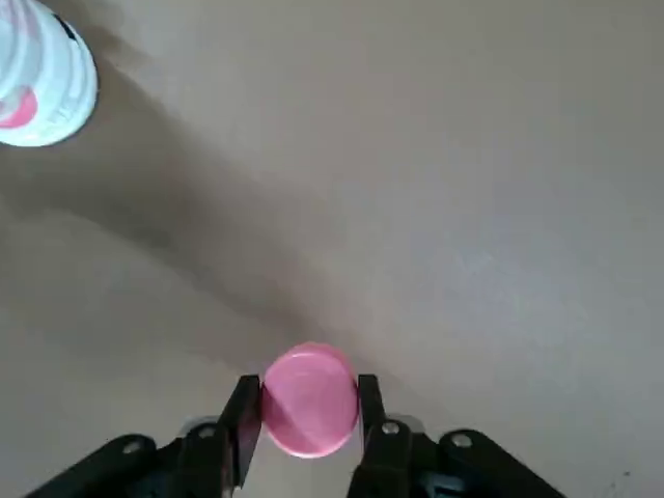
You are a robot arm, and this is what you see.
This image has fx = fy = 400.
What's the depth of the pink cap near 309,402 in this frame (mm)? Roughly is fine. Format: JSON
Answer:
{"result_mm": 146}
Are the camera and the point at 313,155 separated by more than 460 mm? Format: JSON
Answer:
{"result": false}
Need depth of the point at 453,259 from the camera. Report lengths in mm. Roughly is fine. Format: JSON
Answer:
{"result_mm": 205}
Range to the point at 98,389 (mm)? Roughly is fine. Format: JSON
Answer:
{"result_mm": 206}
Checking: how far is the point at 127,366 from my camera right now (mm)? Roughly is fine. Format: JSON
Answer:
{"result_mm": 206}
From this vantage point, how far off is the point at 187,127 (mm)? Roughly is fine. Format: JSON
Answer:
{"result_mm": 201}
